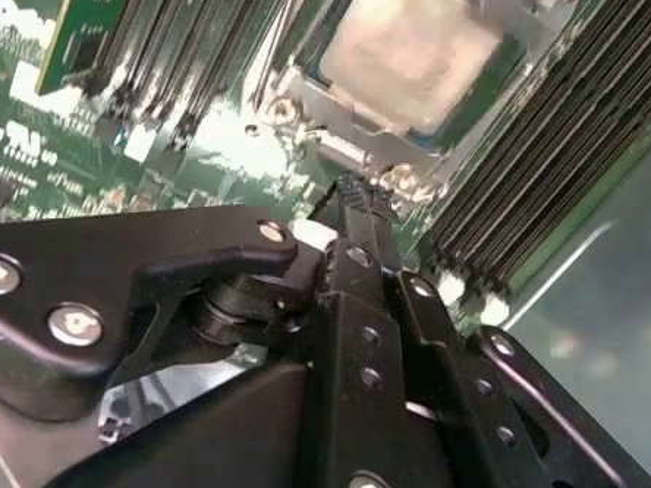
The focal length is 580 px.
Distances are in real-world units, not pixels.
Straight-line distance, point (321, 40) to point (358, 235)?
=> Approximately 63 mm
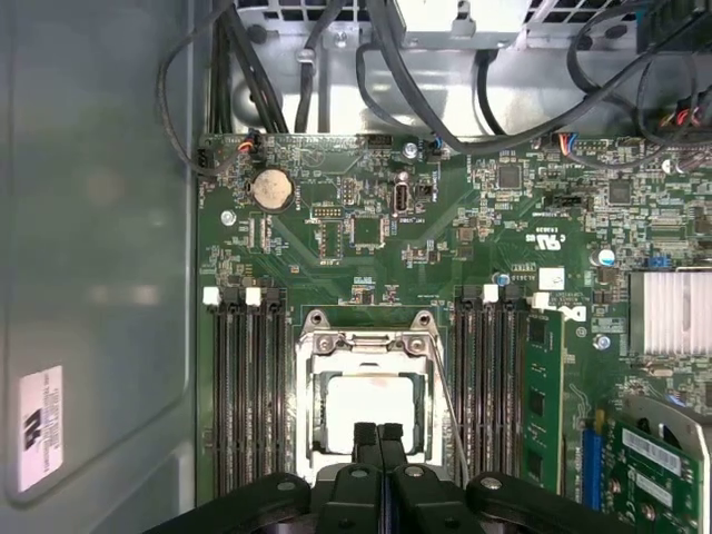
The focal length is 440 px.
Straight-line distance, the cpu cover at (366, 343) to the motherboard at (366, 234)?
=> Approximately 56 mm
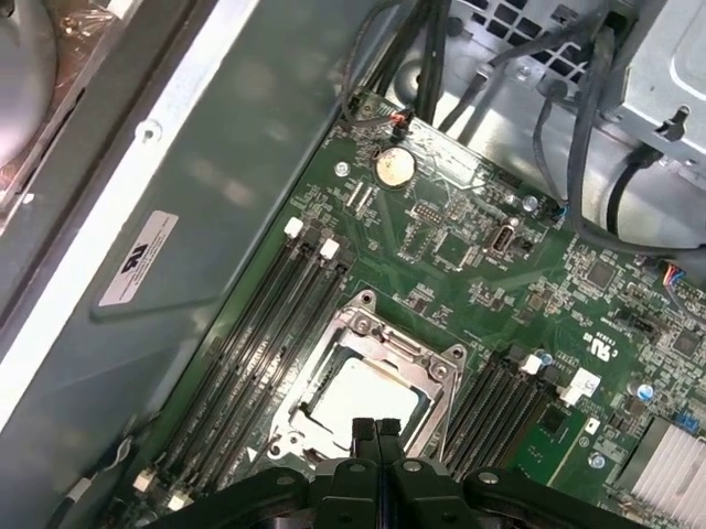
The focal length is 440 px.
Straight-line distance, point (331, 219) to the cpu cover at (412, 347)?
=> Approximately 78 mm
